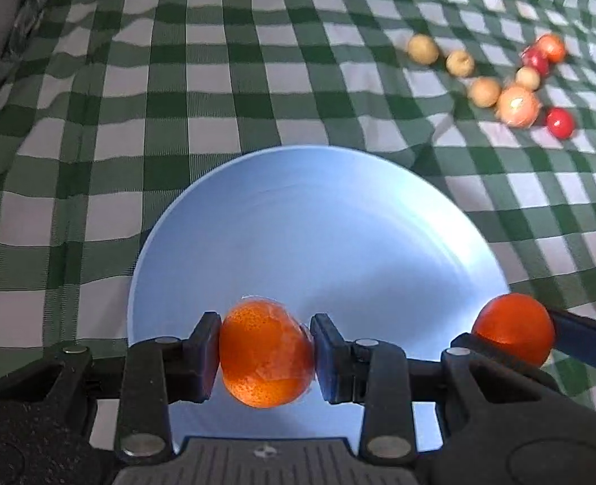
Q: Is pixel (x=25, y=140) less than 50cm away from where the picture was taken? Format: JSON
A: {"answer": true}
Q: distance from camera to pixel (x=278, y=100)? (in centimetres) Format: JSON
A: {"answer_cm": 27.9}
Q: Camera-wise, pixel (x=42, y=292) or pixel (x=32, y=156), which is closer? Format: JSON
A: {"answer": "pixel (x=42, y=292)"}
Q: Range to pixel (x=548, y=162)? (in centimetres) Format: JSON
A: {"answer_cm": 30.5}
